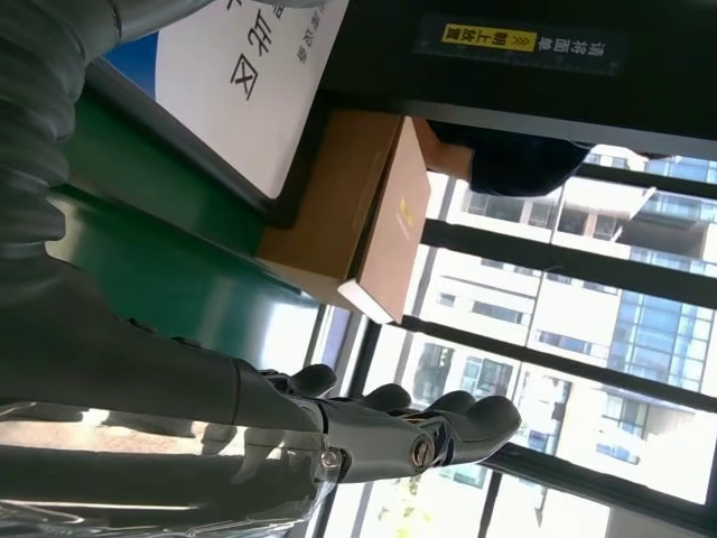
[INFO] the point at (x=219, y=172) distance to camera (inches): 17
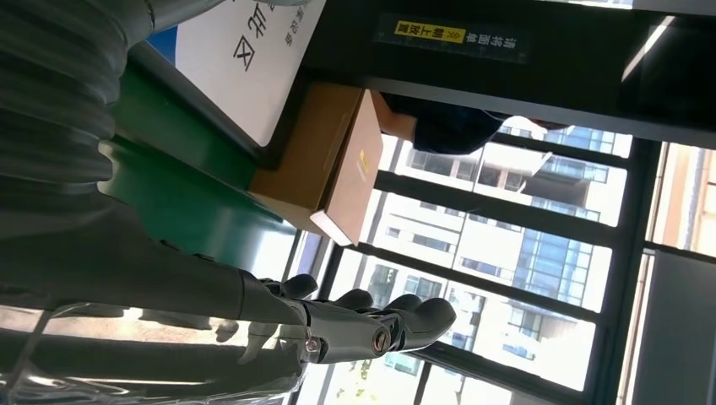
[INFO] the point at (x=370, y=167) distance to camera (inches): 26
